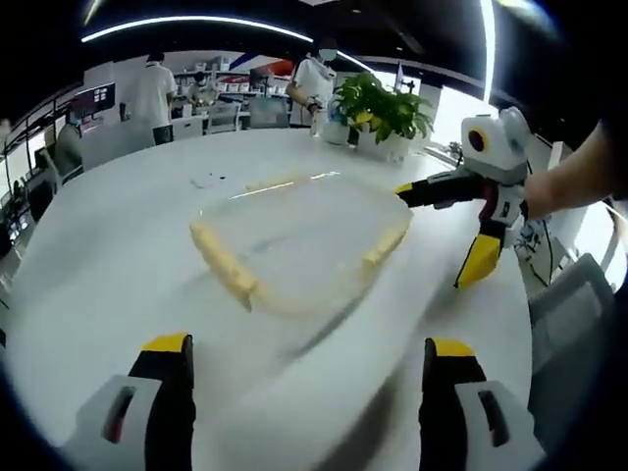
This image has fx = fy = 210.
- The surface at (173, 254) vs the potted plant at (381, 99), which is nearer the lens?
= surface at (173, 254)
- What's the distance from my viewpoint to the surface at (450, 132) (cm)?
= 326
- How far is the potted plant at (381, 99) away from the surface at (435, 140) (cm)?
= 429
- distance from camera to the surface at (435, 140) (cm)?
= 360
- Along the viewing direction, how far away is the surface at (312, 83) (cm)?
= 122
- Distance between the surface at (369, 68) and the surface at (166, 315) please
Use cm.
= 613
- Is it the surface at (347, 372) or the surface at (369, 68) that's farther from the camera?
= surface at (369, 68)
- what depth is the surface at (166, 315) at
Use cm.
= 13
